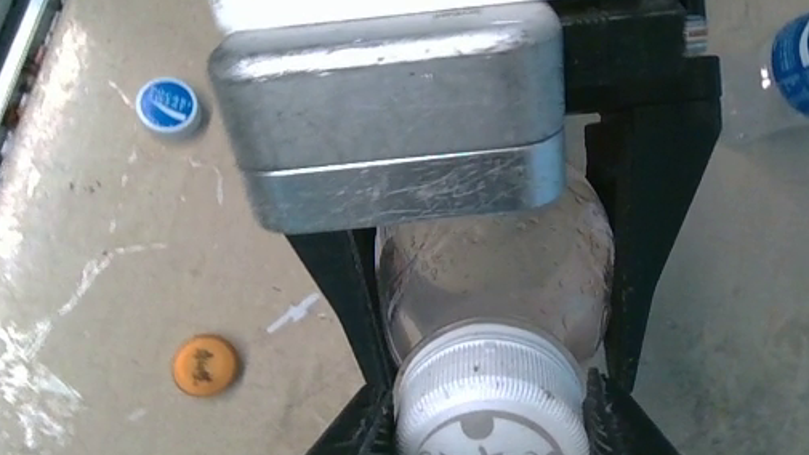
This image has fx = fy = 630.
What does the arm have to do, in the gripper's frame, to bring its fingertips to the white cap at (491, 452), in cm? left by 0.0 / down by 0.1 / back by 0.6
